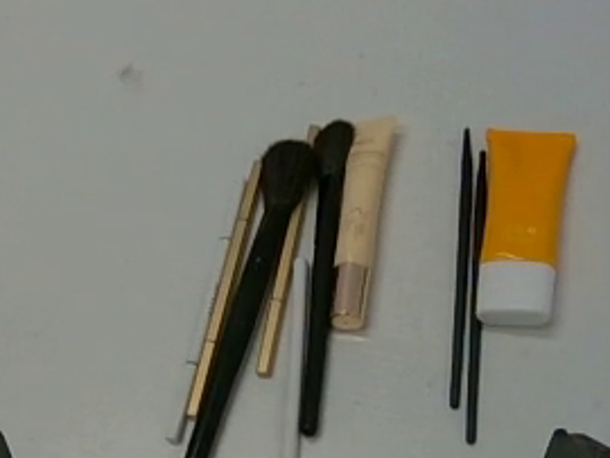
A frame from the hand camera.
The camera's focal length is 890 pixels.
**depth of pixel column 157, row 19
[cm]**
Approx. 57.1 cm

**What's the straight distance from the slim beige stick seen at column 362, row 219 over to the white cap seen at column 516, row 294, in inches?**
Approx. 3.3 in

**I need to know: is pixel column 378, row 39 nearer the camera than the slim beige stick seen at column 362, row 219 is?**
No

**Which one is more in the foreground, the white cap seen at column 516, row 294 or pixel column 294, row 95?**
The white cap seen at column 516, row 294

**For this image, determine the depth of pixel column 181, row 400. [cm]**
Approx. 42.2 cm

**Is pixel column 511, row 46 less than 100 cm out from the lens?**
Yes

